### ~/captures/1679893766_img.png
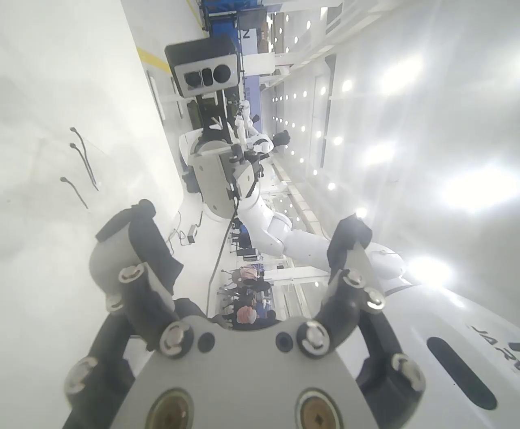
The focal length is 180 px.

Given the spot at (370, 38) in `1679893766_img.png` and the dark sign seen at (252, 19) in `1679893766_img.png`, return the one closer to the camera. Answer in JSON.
{"value": "spot at (370, 38) in `1679893766_img.png`"}
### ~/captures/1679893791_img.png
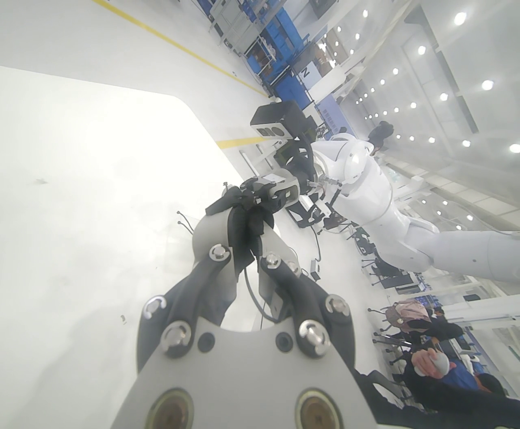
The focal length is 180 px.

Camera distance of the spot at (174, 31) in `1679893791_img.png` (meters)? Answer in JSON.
{"value_m": 2.47}
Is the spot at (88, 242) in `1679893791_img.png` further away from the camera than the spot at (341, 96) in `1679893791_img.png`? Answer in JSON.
{"value": false}
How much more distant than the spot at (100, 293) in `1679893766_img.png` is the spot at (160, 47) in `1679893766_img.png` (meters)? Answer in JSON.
{"value_m": 1.87}
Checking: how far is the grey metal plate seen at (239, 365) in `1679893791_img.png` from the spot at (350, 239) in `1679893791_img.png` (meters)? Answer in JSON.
{"value_m": 5.12}
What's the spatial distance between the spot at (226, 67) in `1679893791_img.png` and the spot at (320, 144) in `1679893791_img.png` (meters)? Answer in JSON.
{"value_m": 4.30}
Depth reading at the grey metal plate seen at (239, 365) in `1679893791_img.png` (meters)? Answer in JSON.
{"value_m": 0.05}
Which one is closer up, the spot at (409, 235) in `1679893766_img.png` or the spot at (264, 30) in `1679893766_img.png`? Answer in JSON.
{"value": "spot at (409, 235) in `1679893766_img.png`"}
